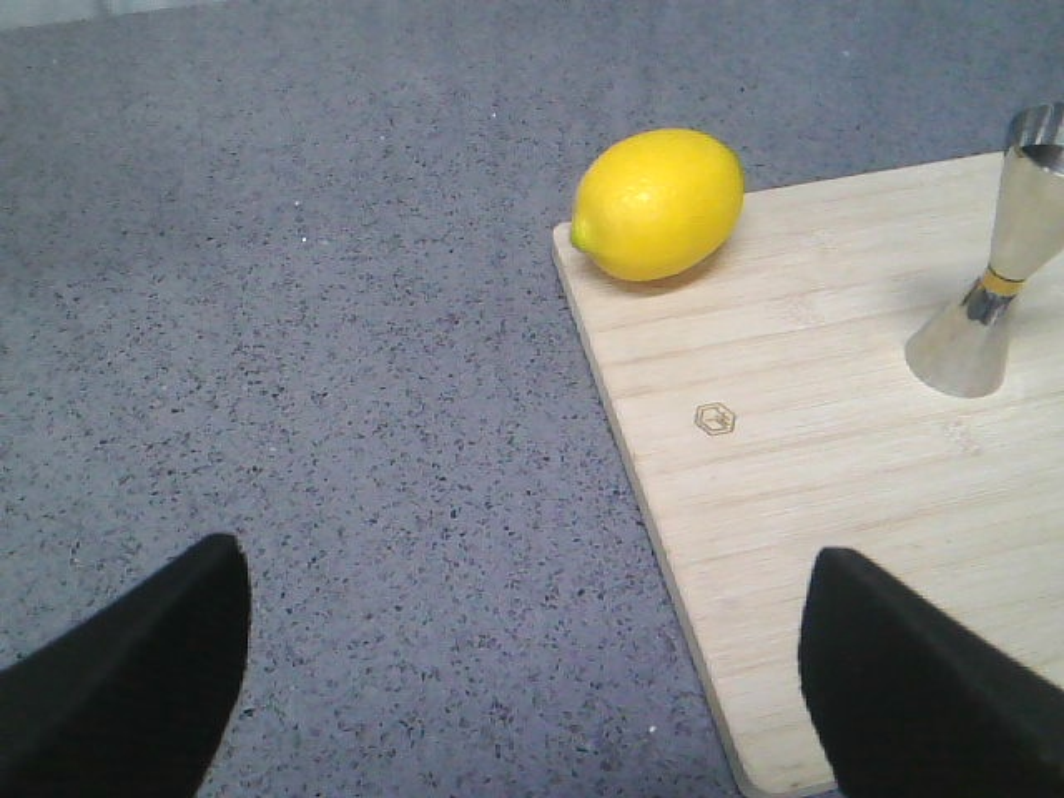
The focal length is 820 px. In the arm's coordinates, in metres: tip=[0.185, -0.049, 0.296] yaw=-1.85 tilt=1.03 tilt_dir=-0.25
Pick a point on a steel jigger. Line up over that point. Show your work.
Steel jigger: pixel (958, 353)
Where the gripper would land: below the picture
Offset right in the picture ≈ 0.174 m
Offset up in the picture ≈ 0.173 m
Picture right, in the arm's axes = (cos(yaw), sin(yaw)) = (cos(-1.85), sin(-1.85)) = (-0.276, -0.961)
Picture up, in the arm's axes = (-sin(yaw), cos(yaw)) = (0.961, -0.276)
Move = offset right × picture right + offset up × picture up = 0.174 × (-0.276, -0.961) + 0.173 × (0.961, -0.276) = (0.118, -0.215) m
Target = tip + move = (0.185, -0.049) + (0.118, -0.215) = (0.303, -0.264) m
Length of the move = √(0.118² + (-0.215)²) = 0.245 m
Lined up already (within 0.02 m)? 0.245 ≥ 0.02, so no
